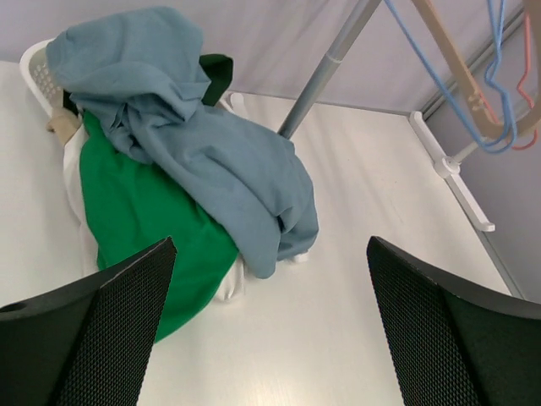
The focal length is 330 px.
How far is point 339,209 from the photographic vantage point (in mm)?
632

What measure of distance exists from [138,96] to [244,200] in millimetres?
170

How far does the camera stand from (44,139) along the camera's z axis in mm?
485

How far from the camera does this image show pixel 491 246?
0.767m

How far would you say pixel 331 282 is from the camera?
53.9cm

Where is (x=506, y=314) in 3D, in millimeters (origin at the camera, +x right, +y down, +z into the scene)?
(46, 21, 64)

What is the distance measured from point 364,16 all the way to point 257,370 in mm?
449

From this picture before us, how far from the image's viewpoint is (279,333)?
0.462 metres

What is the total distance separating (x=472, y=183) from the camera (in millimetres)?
868

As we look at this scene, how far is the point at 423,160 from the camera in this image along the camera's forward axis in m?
0.829

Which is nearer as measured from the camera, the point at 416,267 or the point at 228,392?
the point at 416,267

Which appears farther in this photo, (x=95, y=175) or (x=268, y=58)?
(x=268, y=58)

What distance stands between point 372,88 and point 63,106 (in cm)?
68.8

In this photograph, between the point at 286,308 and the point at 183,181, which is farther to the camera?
the point at 286,308

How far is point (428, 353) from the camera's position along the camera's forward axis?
9.3 centimetres

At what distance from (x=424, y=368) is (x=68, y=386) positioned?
0.305 ft

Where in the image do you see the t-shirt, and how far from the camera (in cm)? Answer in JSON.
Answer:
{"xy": [193, 143], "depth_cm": 37.2}

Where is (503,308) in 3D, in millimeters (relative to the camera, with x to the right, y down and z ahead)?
(49, 22, 70)
